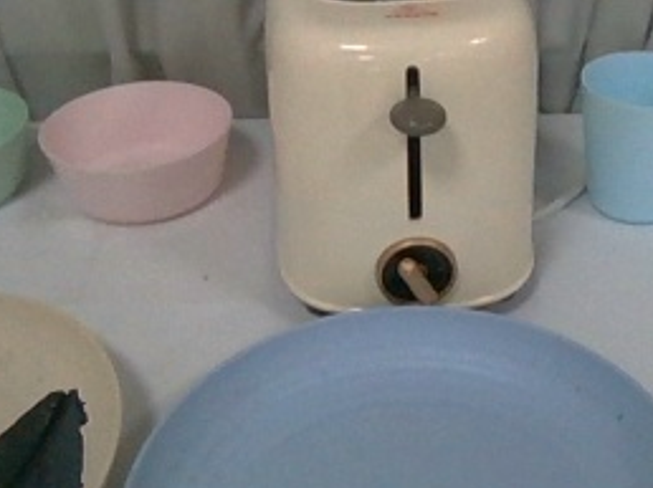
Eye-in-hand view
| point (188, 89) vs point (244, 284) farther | Point (188, 89). |
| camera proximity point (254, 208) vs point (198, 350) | Point (198, 350). |
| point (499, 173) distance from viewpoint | 47.2 cm. |
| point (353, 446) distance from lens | 44.2 cm. |
